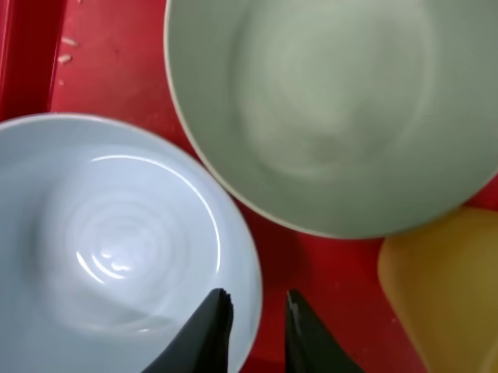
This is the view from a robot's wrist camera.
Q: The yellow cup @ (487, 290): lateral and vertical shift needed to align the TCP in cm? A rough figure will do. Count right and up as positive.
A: [6, 1]
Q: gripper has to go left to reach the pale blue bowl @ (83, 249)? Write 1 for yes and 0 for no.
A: 1
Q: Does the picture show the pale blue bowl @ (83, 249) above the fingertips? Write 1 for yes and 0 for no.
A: 1
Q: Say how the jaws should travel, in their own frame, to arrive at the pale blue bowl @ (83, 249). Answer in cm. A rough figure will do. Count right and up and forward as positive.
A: [-8, -2, 6]
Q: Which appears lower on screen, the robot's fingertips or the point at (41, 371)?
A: the point at (41, 371)
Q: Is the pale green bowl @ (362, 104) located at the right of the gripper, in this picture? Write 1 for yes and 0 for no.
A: 1
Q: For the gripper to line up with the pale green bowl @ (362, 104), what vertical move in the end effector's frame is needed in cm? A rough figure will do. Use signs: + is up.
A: 4
